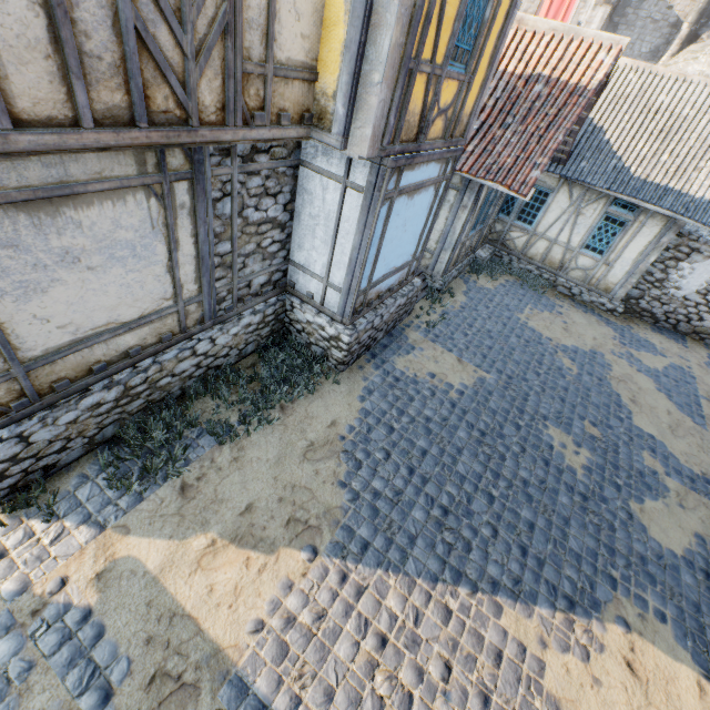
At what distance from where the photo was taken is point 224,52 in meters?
3.38

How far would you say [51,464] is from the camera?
15.2ft

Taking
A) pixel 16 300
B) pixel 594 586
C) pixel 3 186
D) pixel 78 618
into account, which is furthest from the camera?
pixel 594 586

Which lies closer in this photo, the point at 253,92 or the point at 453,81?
the point at 253,92

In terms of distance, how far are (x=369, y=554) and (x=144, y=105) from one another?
557cm

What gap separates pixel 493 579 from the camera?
4.99 meters

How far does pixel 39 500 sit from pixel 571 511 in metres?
7.93

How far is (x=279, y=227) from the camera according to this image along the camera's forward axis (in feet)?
20.4

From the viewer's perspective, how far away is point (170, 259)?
4.74 metres

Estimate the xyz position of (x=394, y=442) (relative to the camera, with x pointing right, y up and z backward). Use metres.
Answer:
(0.71, -1.56, -6.36)

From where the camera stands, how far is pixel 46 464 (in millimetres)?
4555

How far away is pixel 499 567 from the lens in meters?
5.14

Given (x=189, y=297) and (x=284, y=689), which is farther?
(x=189, y=297)

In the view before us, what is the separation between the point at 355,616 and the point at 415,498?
1859mm

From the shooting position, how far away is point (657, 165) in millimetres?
10516

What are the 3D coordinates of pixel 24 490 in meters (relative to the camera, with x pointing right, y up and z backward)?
(-4.19, -1.72, -4.50)

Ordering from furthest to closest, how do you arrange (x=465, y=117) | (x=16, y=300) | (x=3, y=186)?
1. (x=465, y=117)
2. (x=16, y=300)
3. (x=3, y=186)

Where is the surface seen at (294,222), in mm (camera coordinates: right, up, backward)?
(-1097, 2405, -6441)

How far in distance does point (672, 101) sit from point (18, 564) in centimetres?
1777

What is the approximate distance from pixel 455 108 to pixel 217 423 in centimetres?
662

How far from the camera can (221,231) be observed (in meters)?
5.20

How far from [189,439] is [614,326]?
13033 mm

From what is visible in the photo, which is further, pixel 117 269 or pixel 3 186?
pixel 117 269
